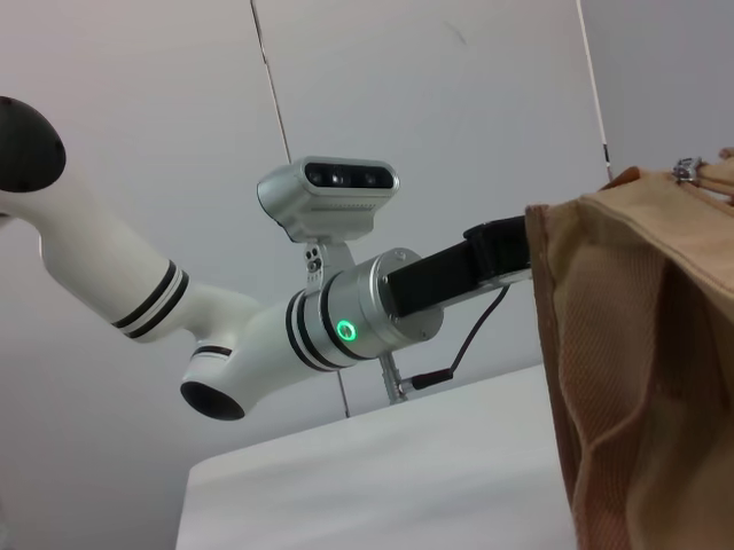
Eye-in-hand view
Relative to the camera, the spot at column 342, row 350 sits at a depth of 447 mm.
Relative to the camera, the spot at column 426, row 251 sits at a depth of 871 mm.
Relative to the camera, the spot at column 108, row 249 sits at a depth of 481 mm.
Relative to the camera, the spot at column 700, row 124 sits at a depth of 753 mm.
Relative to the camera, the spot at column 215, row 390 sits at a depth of 515 mm.
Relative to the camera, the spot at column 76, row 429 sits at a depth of 794 mm.
